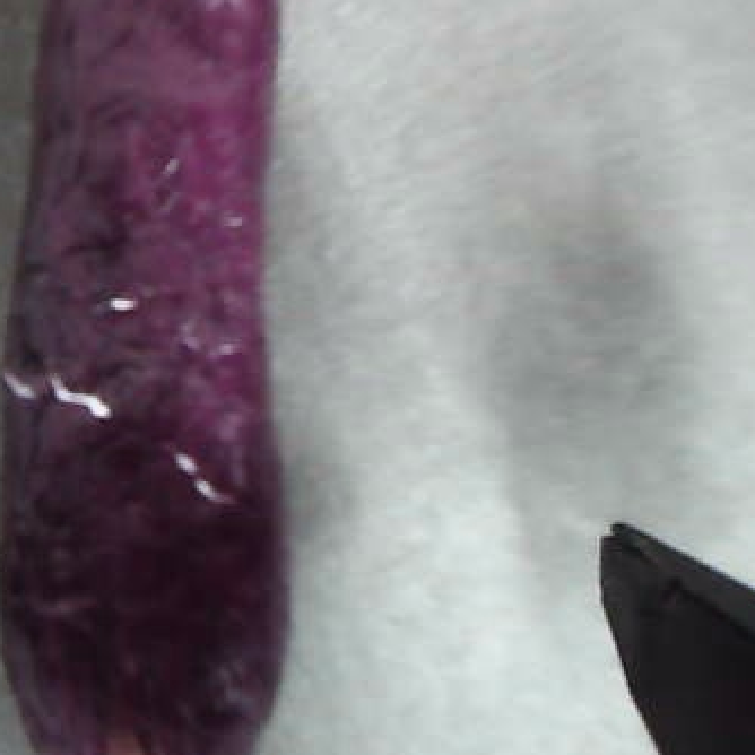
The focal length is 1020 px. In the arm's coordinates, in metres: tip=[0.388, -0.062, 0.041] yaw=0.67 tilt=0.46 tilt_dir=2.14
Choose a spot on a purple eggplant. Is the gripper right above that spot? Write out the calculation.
Purple eggplant: at (143, 552)
Where the gripper would land: (258, 563)
Error right in the picture ≈ -0.015 m
Error up in the picture ≈ 0.003 m
Picture right, in the arm's axes = (cos(yaw), sin(yaw)) = (cos(0.67), sin(0.67)) = (0.784, 0.621)
Picture up, in the arm's axes = (-sin(yaw), cos(yaw)) = (-0.621, 0.784)
Move = error right · picture right + error up · picture up = -0.015 · (0.784, 0.621) + 0.003 · (-0.621, 0.784) = (-0.014, -0.007) m
New position = tip + move = (0.388, -0.062) + (-0.014, -0.007) = (0.374, -0.069) m
Distance to move = √((-0.014)² + (-0.007)²) = 0.016 m
Lined up (within 0.02 m)? 0.016 < 0.02, so yes
